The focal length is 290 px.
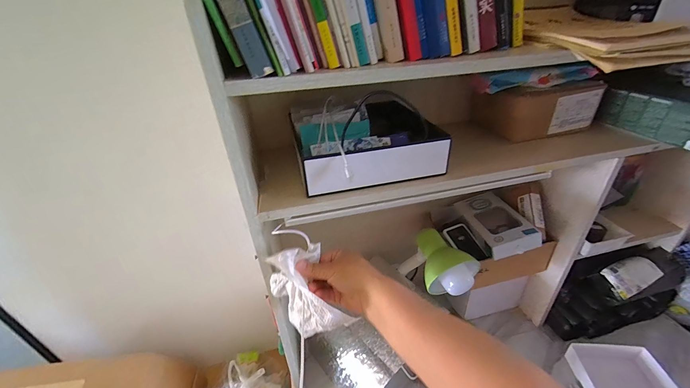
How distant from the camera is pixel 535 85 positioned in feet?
1.644

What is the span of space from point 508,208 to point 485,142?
0.178 meters

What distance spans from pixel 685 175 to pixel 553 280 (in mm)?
313

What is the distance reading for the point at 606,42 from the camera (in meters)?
0.334

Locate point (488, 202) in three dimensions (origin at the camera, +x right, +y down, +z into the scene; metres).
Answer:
(0.339, 0.019, 0.692)

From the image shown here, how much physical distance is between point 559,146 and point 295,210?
48.2 centimetres

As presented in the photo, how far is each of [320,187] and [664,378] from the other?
2.551ft

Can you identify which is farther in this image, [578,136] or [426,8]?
[578,136]

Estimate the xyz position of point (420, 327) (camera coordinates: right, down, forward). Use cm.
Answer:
(8.4, 14.8, 32.4)

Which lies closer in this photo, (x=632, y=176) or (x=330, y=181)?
(x=330, y=181)

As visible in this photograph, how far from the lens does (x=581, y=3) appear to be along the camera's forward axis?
52.2 cm

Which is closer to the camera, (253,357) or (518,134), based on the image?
(518,134)

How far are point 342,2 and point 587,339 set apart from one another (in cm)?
87.3

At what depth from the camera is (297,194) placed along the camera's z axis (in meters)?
0.423

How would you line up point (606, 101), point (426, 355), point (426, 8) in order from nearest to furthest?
point (426, 355) → point (426, 8) → point (606, 101)

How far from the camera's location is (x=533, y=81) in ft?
1.634

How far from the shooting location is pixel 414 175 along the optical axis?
0.435 metres

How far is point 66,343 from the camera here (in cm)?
68.9

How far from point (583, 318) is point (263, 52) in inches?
32.45

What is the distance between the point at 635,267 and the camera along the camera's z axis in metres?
0.636

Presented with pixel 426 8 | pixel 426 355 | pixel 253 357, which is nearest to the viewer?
pixel 426 355

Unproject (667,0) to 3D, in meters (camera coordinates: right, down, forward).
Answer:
(0.462, -0.277, 0.418)

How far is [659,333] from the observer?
0.665 metres
